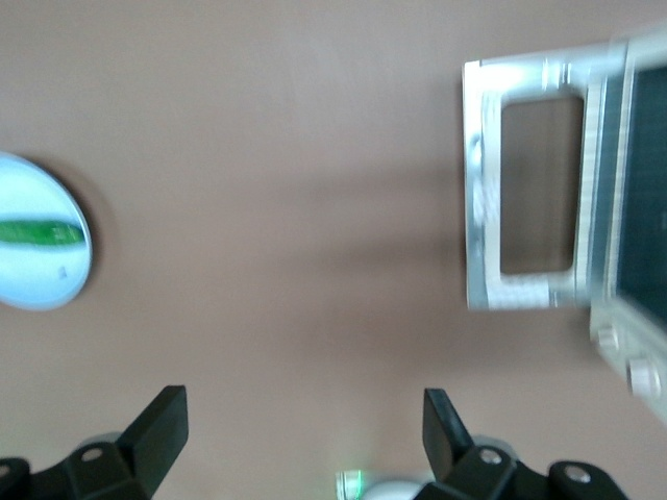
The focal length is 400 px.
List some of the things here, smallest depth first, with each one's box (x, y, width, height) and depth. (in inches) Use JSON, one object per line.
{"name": "green vegetable", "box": [0, 220, 84, 26], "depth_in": 22.6}
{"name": "white round object", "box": [0, 153, 92, 157], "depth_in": 22.7}

